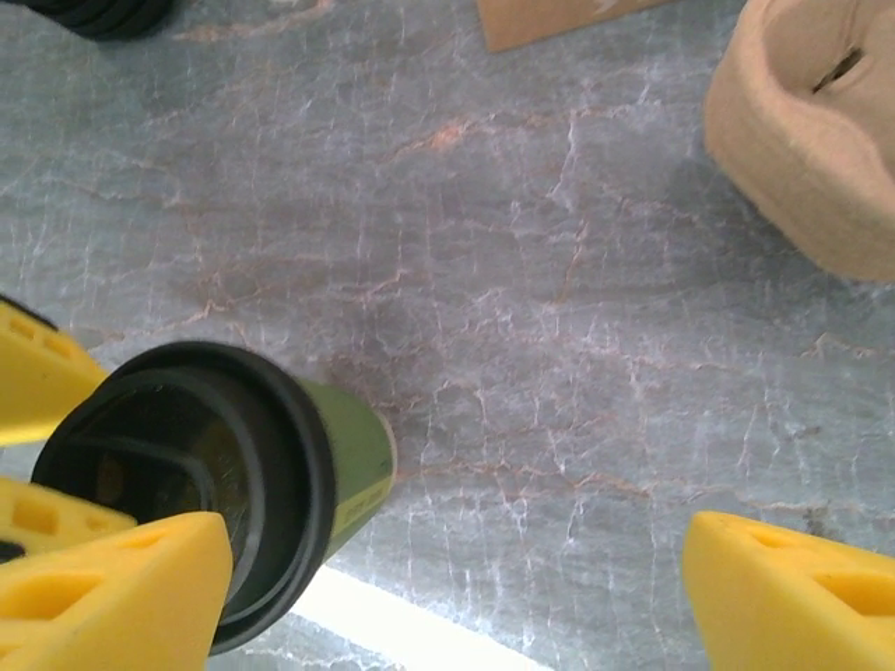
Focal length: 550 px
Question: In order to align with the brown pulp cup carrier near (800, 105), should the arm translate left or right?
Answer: Right

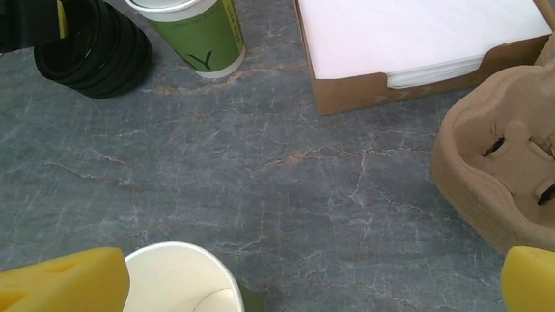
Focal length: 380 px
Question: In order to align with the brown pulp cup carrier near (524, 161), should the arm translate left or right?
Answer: Right

